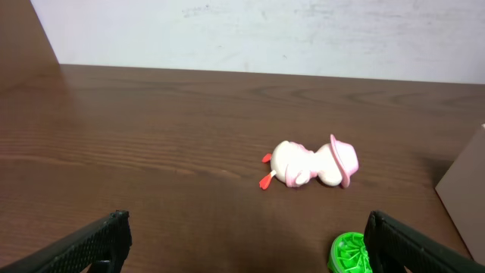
end effector advance needed to reach the pink duck toy near 298,164 (cm):
18.3
gripper line to the green round toy near 349,257, vertical (wrist cam) (cm; positive means down):
12.1
the green round toy near 349,257 left or right of hand:
right
